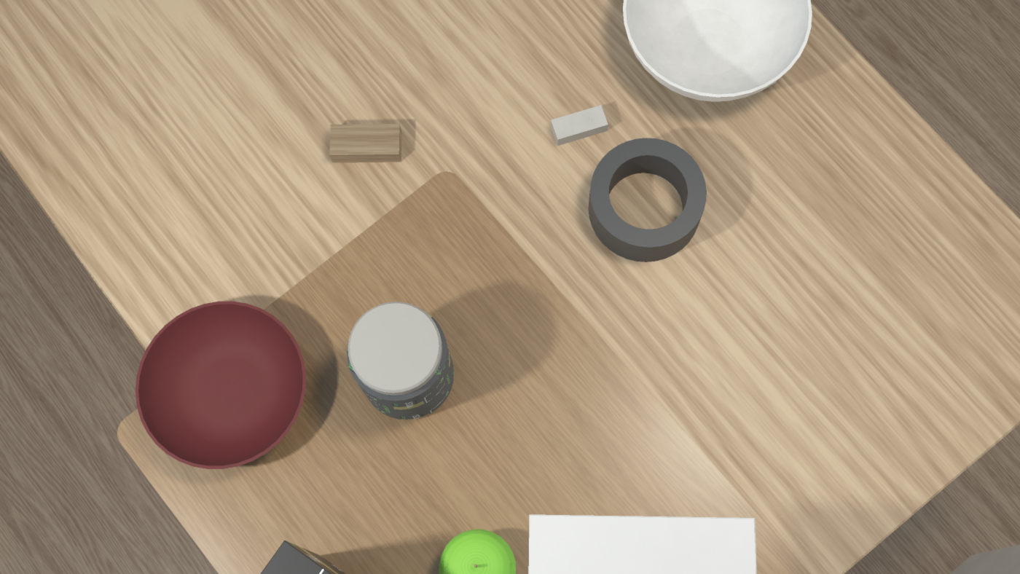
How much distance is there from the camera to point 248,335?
1.230m

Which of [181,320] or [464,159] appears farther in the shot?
[464,159]

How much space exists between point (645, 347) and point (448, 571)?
289 mm

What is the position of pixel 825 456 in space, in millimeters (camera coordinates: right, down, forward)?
(297, 160, 1197)

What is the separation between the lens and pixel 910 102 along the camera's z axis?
2.284 m

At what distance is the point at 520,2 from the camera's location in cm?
133.7

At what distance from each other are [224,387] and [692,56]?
1.900 ft

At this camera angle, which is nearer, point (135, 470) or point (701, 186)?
point (701, 186)

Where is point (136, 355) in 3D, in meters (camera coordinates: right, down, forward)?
(-0.645, 0.118, 2.190)

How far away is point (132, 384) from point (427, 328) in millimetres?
1215

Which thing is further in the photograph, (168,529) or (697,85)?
(168,529)

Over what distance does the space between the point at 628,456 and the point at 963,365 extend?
0.335m

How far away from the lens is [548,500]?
3.911ft

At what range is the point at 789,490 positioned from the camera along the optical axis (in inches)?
46.83

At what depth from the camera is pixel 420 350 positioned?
1.109 metres

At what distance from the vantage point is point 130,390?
217.3 cm

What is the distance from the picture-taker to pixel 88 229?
127.8cm
